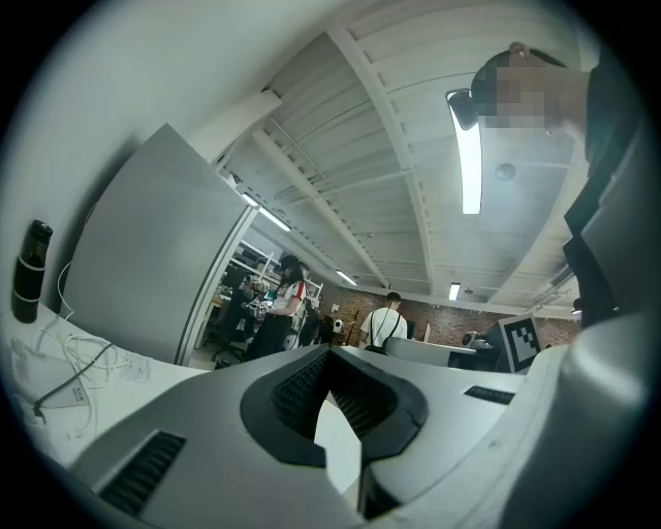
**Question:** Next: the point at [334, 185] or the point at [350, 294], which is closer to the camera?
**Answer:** point at [334, 185]

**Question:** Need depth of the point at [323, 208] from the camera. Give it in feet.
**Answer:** 8.6

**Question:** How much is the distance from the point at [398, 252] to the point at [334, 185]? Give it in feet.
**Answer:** 6.6

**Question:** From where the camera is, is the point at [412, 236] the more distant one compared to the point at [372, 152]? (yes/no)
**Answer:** Yes.

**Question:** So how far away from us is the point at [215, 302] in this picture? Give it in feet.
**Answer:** 6.0

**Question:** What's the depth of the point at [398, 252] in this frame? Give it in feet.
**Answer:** 10.7

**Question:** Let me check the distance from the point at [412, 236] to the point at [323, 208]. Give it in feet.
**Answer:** 5.4

